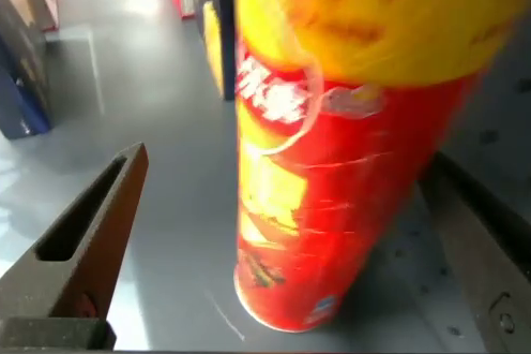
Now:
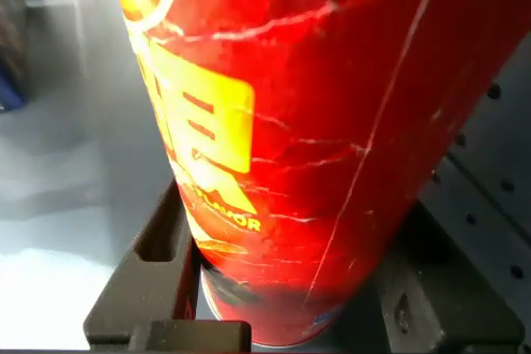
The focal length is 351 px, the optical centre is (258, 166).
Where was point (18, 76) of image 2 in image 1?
[45, 106]
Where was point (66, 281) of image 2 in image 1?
hidden
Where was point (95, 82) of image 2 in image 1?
[112, 111]
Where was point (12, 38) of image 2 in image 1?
[39, 72]
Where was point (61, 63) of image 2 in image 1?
[80, 94]
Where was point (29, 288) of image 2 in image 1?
hidden
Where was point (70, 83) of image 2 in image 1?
[89, 111]
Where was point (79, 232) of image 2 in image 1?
hidden
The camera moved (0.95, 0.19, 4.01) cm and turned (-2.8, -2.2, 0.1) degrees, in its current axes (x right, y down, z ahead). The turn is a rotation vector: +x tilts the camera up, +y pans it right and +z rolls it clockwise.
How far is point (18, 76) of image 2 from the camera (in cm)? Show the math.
Match in image 1: (45, 106)
Lens distortion: small
With the camera's turn undone = (45, 106) rotated by (2.8, 2.2, -0.1) degrees = (61, 90)
Parallax in x = 61 - 18 = 43 px
Pixels from centre = 61 - 258 = -197 px
Depth = (focal length · move right - pixels from centre · move ahead) / parallax = (351 · 0.95 - (-197) · 4.01) / 43 = (333.45 - (-789.97)) / 43 = 1123.42 / 43 = 26.1 cm
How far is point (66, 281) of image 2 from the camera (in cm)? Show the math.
Match in image 1: hidden, so can't triangulate
Estimated depth ≈ 19.0 cm
